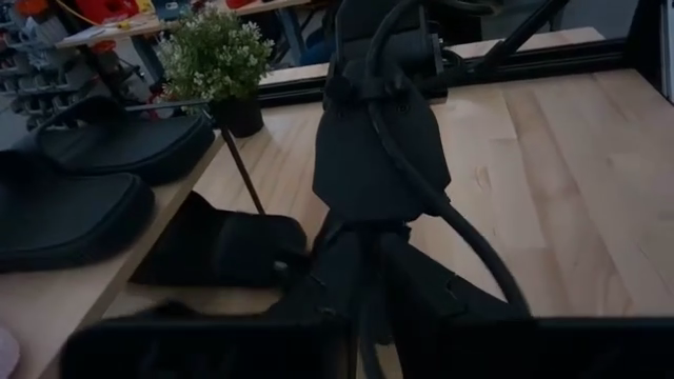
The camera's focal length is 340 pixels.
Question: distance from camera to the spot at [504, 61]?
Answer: 59 centimetres

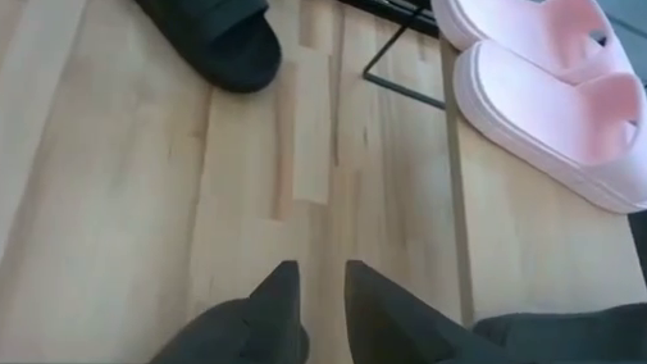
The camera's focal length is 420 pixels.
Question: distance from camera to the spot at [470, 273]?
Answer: 29 centimetres

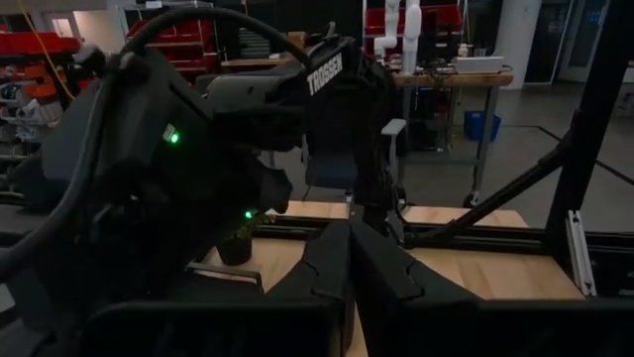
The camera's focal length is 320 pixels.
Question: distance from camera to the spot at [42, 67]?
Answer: 215 centimetres

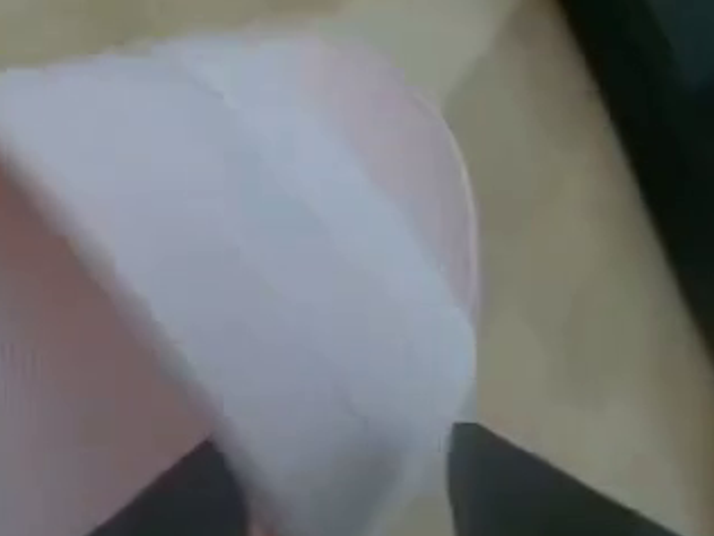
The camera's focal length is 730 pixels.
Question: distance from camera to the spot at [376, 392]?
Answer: 13 centimetres

